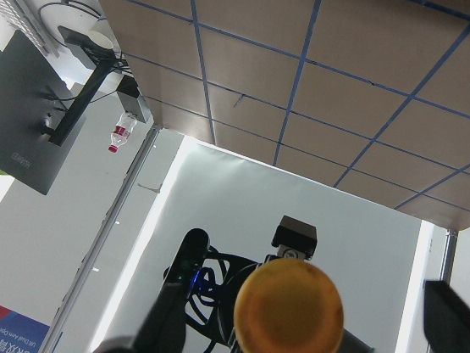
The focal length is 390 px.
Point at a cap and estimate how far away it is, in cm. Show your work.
Location: (290, 307)
Endpoints: (234, 305), (342, 305)
Size in pixels = 342 - 234 = 108 px
Real size ~ 4.4 cm
Depth = focal length * real size / size in pixels = 390 * 4.4 / 108 = 15.9 cm
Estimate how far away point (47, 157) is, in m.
1.244
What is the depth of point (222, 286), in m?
0.319
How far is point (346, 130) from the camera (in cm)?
104.8
